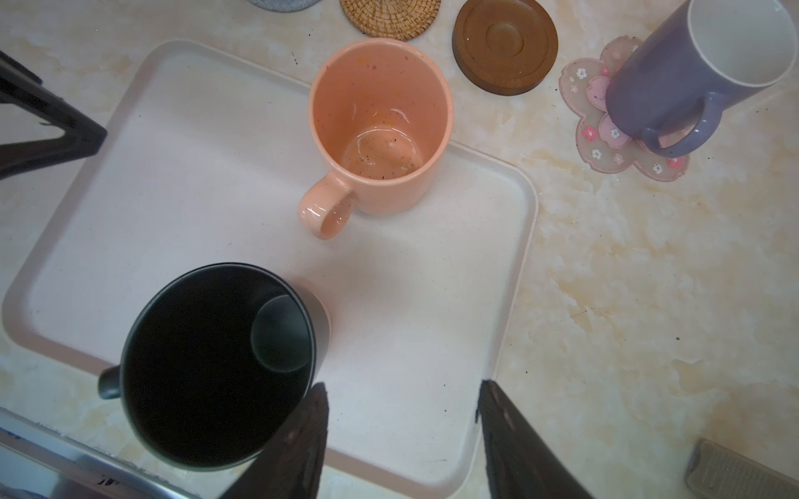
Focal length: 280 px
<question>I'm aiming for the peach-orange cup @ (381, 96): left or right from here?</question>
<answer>left</answer>
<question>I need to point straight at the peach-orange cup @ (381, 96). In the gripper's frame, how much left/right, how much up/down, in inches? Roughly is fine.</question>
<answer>left: 1 / up: 3</answer>
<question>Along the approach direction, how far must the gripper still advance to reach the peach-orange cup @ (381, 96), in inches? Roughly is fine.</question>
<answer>7</answer>
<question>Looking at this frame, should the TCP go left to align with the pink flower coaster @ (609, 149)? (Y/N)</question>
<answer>N.</answer>
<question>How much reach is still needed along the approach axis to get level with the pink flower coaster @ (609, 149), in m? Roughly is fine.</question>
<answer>0.23</answer>
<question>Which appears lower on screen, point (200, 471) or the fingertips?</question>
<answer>Point (200, 471).</answer>
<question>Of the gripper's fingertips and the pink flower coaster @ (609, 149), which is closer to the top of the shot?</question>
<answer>The pink flower coaster @ (609, 149).</answer>
